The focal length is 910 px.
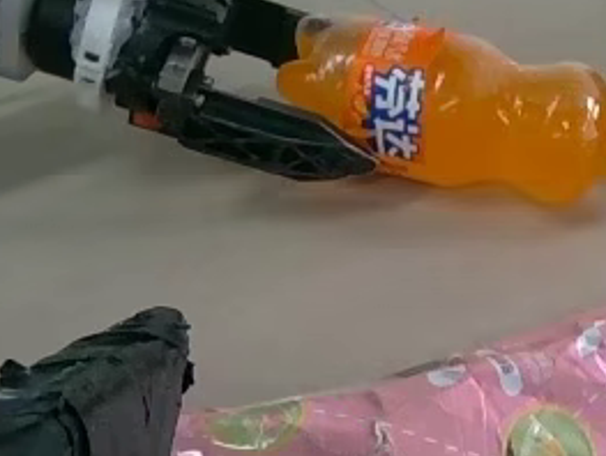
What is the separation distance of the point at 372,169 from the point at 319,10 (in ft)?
0.583

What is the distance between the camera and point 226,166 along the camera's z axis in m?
0.406

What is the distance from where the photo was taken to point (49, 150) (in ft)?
1.382

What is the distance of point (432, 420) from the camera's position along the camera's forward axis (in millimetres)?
240

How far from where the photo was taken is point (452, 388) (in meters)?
0.245

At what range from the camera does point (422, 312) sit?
329mm

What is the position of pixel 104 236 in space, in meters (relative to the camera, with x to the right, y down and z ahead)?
(-0.078, 0.004, 0.372)

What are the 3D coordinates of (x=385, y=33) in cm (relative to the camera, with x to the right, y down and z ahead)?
(3.3, -7.7, 36.5)

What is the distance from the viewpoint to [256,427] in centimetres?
24.1

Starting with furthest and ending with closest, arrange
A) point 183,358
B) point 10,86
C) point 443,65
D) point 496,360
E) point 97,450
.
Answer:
point 10,86
point 443,65
point 496,360
point 183,358
point 97,450

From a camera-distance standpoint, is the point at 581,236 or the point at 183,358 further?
the point at 581,236

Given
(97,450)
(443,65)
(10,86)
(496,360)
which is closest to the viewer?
(97,450)

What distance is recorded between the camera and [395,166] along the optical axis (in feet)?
1.221

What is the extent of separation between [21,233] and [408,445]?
0.668 ft

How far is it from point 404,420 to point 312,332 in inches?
3.52

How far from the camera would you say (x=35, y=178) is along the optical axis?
0.405m

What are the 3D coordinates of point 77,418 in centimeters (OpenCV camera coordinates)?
(-1.8, 1.6, 7.7)

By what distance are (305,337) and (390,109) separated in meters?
0.097

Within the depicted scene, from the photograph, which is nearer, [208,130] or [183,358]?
[183,358]

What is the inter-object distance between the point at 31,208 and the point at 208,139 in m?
0.081

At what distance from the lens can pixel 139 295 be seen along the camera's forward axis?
345 mm

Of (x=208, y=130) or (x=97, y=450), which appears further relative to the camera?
(x=208, y=130)

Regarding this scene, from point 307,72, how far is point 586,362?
176 millimetres
